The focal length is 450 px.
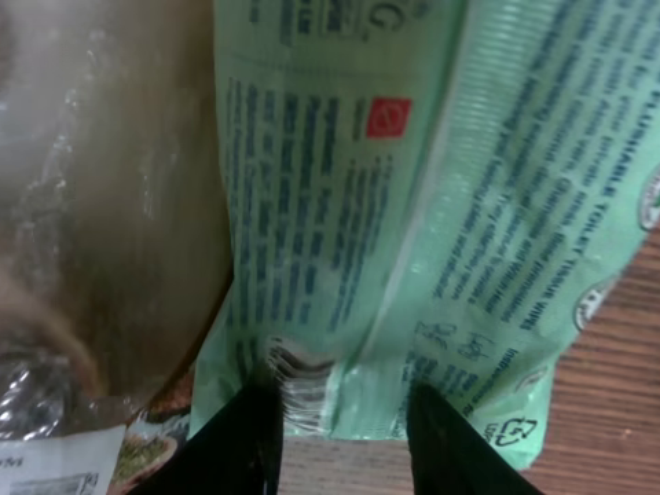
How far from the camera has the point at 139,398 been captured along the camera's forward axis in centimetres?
8.9

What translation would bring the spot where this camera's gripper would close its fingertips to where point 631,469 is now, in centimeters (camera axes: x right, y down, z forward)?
(8.2, 2.7, 2.5)

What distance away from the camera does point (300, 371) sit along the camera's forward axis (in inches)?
3.50

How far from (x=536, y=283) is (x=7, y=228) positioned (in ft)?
0.28

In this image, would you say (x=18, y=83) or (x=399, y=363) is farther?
(x=399, y=363)

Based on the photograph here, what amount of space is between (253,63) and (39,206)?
4.0 centimetres

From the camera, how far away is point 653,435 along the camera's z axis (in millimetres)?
115

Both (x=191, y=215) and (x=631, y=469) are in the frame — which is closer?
(x=191, y=215)

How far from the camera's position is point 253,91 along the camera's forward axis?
0.212 feet

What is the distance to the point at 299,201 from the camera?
7.1cm

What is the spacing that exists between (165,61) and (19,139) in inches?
0.92

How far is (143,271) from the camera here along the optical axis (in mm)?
79

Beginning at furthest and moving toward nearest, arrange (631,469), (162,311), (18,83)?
1. (631,469)
2. (162,311)
3. (18,83)

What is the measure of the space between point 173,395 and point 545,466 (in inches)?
3.90

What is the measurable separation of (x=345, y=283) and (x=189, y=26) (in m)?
0.05

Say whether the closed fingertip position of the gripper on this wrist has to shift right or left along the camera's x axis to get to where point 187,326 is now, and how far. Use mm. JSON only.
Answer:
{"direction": "left", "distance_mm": 29}

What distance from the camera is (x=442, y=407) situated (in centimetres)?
7.9

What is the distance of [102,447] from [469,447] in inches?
2.72

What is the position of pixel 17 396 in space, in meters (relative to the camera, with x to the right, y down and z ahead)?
(-0.055, 0.026, 0.079)

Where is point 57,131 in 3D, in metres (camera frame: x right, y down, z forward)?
(-0.039, -0.017, 0.065)

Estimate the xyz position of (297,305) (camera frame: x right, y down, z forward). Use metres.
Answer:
(-0.006, 0.011, 0.081)

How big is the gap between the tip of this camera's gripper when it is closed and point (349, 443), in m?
0.03

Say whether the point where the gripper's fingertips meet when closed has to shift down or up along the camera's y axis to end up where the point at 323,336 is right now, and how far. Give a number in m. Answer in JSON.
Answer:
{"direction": "up", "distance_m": 0.017}

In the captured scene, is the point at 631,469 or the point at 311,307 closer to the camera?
the point at 311,307

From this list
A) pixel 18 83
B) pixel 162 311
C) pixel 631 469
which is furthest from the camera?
pixel 631 469

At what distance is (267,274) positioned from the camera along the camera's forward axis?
0.08m

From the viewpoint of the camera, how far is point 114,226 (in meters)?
0.07
